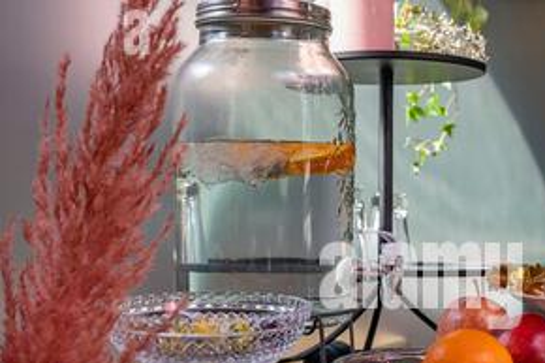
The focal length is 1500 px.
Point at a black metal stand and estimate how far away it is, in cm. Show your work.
Position in the image: (388, 81)
Edges: (373, 345), (406, 51)
Apparent size = √((406 − 373)² + (345 − 51)²) = 296 px
Physical size ≈ 35.0 cm
Depth = focal length × physical size / apparent size = 1500 × 35.0 / 296 = 177.4 cm
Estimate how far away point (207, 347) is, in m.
1.217
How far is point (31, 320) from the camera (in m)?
1.033
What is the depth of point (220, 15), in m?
1.440
